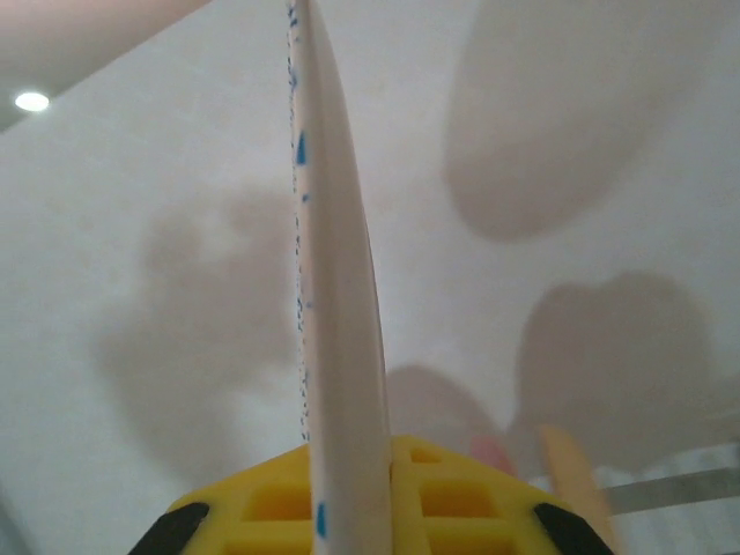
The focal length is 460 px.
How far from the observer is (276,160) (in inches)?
18.57

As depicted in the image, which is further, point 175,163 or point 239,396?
point 239,396

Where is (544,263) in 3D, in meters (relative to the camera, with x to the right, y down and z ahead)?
(0.171, -0.018, 0.446)

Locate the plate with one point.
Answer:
(335, 288)

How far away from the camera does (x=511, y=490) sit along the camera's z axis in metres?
0.067

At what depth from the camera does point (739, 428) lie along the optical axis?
1.486ft

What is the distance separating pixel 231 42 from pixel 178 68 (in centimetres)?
6.6

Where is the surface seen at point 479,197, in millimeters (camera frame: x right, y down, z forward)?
(106, -82, 441)

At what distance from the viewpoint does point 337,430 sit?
0.063 meters

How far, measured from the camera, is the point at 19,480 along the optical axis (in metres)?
0.741

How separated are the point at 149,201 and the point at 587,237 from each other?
0.472 metres

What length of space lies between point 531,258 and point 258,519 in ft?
1.394

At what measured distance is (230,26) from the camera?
17.46 inches

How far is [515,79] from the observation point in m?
0.408

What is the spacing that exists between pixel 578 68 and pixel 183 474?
68.5 cm

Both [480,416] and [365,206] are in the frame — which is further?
[480,416]

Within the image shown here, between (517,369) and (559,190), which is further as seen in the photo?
(517,369)

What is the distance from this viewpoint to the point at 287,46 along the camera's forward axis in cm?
43.9
